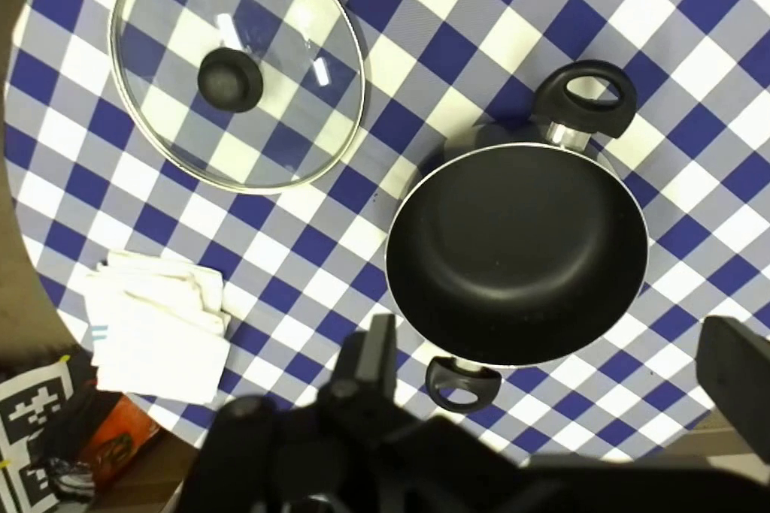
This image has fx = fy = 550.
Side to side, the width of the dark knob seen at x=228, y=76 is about 5 cm.
